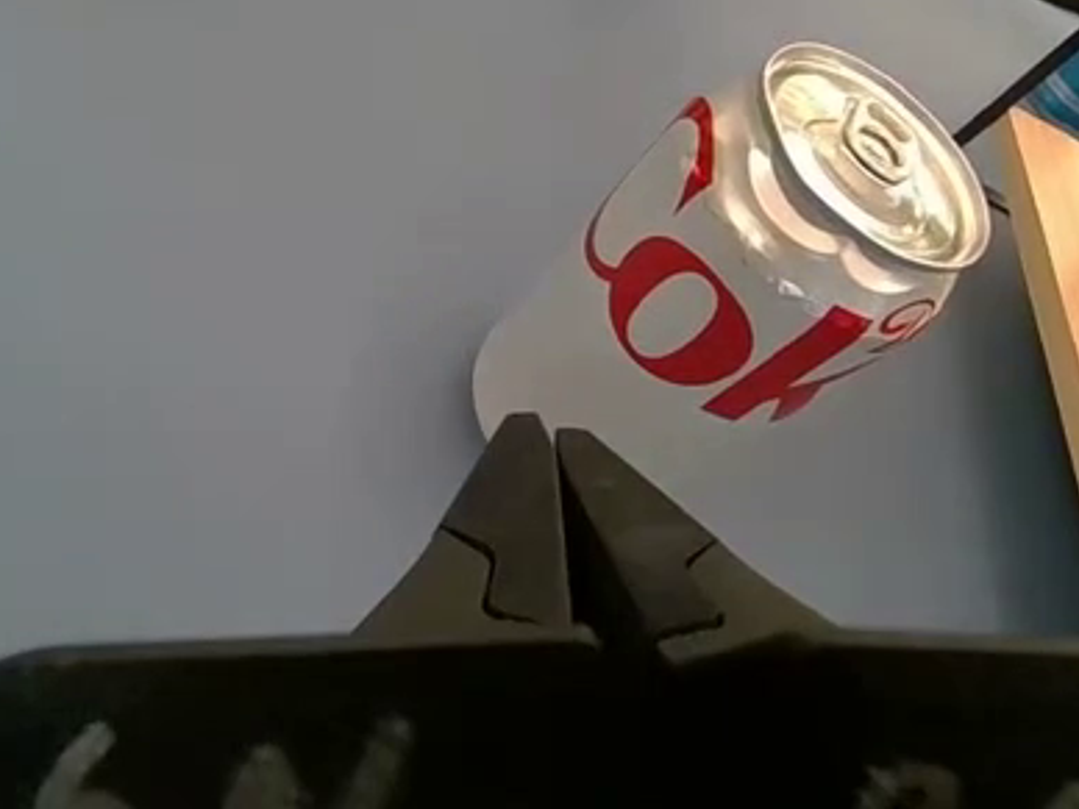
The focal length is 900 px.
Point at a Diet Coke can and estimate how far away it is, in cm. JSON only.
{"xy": [768, 257], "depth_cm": 16.5}
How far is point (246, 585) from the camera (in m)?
0.201
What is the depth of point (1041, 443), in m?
0.350
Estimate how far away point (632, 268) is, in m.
0.187
